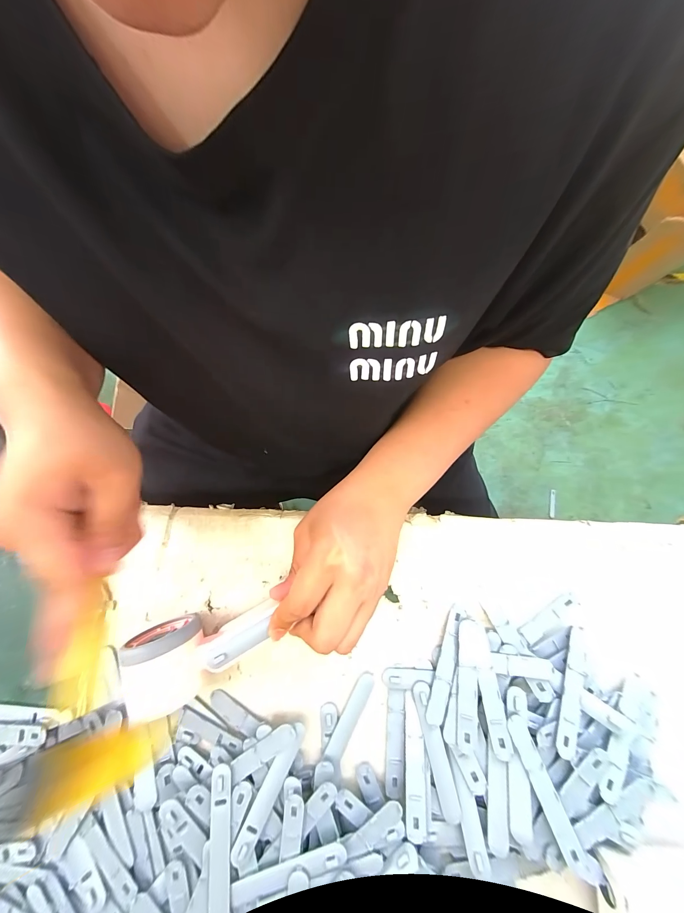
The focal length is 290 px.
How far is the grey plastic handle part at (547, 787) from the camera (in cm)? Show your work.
Opposite edges: (512, 714), (584, 880)
True span: about 13.5 cm
Apparent span = sqrt((584 - 512)^2 + (880 - 714)^2) = 181 px
Depth = focal length * true span / apparent span = 290 * 13.5 / 181 = 21.6 cm
